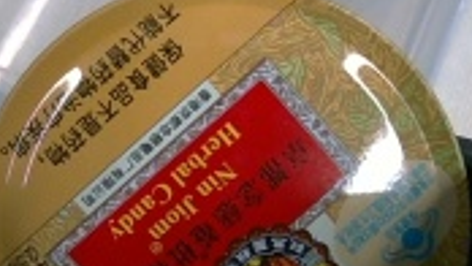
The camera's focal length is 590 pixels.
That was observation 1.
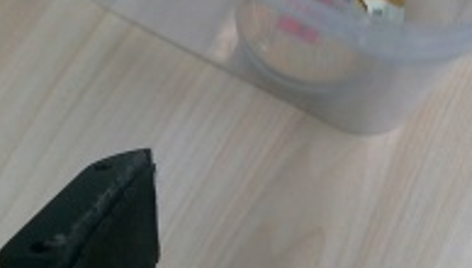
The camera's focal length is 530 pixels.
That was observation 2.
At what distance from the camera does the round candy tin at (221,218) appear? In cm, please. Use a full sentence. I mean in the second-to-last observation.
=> Along the camera's viewing axis, the round candy tin at (221,218) is 8 cm out.
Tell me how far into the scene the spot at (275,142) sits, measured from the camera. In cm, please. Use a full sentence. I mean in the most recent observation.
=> From the look of it, the spot at (275,142) is 23 cm from the camera.
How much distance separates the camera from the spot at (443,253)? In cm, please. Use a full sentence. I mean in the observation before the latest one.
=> The distance between the lens and the spot at (443,253) is 8 cm.
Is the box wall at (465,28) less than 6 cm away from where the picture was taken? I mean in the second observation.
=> no
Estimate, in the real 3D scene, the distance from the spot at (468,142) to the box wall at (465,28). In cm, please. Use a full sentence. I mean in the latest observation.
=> A straight line from the spot at (468,142) to the box wall at (465,28) would be 10 cm long.
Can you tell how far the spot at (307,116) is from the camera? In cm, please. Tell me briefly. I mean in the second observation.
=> The depth of the spot at (307,116) is 23 cm.
